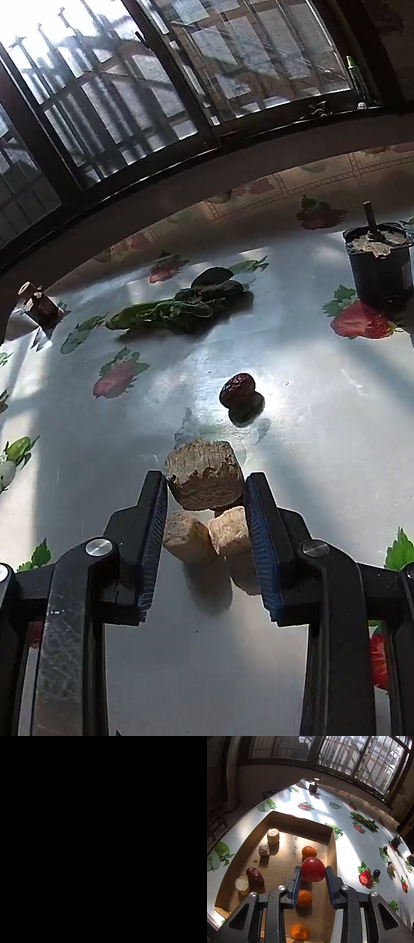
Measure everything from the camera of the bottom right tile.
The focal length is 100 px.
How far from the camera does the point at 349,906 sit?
0.053m

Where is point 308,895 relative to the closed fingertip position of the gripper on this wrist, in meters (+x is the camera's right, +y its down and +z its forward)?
(-0.008, 0.058, 0.024)

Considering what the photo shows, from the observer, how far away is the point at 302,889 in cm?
18.0

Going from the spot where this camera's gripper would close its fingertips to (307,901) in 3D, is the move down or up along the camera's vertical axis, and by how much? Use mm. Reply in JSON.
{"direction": "down", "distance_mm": 67}

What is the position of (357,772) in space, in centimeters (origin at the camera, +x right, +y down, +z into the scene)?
(64.7, -93.9, 101.3)

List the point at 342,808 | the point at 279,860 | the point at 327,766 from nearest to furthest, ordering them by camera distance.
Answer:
the point at 279,860
the point at 342,808
the point at 327,766

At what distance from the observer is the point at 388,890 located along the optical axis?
21.8 centimetres

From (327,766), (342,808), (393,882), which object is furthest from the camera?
(327,766)

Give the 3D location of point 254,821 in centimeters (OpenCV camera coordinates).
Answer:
(-17.6, -5.8, 26.7)

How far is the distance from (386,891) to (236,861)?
0.424 metres

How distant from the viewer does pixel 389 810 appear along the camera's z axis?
1094 mm

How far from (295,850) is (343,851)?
0.146m

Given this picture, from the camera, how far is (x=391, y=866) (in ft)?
0.864

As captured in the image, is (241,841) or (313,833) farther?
(313,833)

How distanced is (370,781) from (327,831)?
4.491 feet

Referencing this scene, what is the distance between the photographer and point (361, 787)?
1042 mm

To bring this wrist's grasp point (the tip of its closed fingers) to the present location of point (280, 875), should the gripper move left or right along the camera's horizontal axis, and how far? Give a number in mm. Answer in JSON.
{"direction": "left", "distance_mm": 67}

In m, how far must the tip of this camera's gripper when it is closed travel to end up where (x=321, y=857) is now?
0.124

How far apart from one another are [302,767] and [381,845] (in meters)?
1.259

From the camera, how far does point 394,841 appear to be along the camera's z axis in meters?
0.420

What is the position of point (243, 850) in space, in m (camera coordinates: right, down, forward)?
(-0.149, 0.023, 0.181)

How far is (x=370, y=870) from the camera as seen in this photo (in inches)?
10.29

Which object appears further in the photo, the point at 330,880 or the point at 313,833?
the point at 313,833

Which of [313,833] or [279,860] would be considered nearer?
[279,860]

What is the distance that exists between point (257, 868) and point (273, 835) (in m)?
0.083

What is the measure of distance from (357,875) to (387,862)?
0.685 feet

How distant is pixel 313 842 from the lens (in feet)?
0.917
